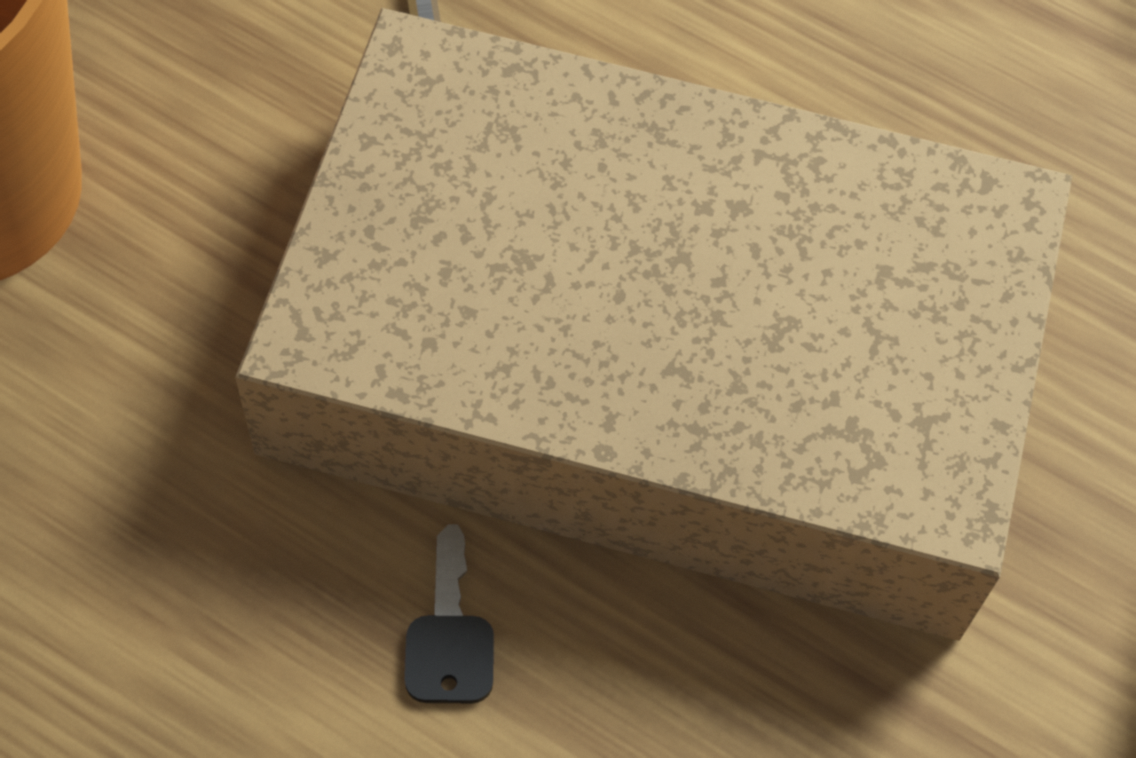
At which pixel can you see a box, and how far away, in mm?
(664, 322), 464 mm

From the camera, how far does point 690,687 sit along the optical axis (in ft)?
1.54

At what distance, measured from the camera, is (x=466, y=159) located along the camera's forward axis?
0.48 metres

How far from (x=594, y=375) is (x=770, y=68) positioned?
0.454ft

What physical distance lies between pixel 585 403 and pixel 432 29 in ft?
0.37

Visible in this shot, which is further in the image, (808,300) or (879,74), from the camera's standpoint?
(879,74)

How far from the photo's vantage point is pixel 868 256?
0.47 metres

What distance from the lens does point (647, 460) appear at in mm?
447

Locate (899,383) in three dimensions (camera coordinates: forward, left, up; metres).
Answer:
(0.459, -0.077, -0.001)

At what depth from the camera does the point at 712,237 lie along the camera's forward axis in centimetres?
47.5

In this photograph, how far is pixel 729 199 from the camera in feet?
1.57

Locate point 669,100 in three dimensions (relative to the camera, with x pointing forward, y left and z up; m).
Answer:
(0.493, -0.025, 0.070)

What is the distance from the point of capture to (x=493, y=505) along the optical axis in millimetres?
479

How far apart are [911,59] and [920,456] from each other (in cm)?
15.2

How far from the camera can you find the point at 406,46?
19.59 inches

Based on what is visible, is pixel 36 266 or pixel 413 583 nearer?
pixel 413 583

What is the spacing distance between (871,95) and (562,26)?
89 millimetres
